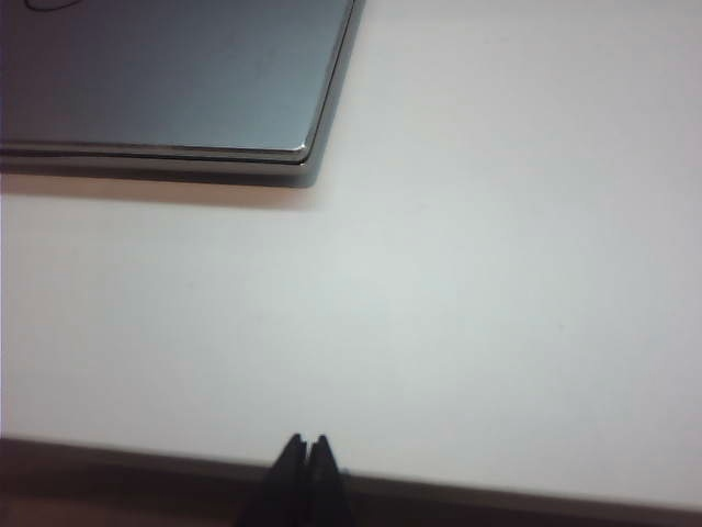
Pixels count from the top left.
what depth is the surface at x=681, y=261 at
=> 16.3 cm
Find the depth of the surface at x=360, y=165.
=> 20.2 cm
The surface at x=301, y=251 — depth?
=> 18.0 cm
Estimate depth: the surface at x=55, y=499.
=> 14.5 cm
